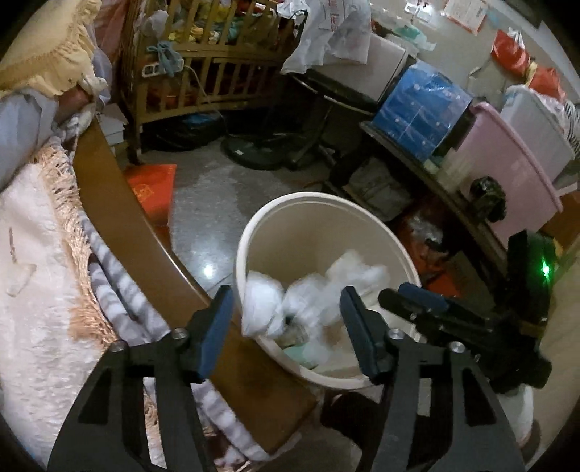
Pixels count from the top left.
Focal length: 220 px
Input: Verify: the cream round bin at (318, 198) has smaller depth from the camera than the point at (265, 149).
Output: yes
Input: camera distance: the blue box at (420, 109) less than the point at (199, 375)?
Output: no
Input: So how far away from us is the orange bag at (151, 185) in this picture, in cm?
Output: 66.4 centimetres
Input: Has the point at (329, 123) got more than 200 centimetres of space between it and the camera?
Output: no
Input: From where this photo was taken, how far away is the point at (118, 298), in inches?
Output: 5.4 inches
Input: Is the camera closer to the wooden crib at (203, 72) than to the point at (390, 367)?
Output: no
